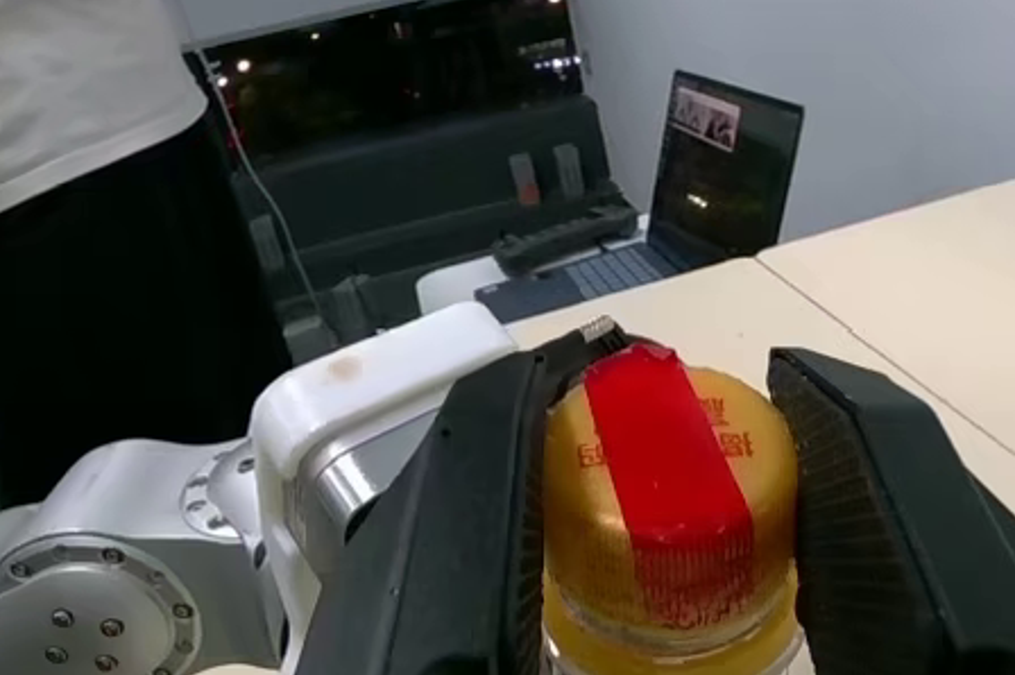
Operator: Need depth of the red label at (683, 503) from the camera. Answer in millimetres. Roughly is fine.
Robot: I'd estimate 81 millimetres.
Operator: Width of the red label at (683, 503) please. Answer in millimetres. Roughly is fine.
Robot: Maybe 11 millimetres.
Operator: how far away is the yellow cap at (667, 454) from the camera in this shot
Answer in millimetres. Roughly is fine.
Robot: 87 millimetres or so.
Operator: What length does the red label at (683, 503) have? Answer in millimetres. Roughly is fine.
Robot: Probably 30 millimetres.
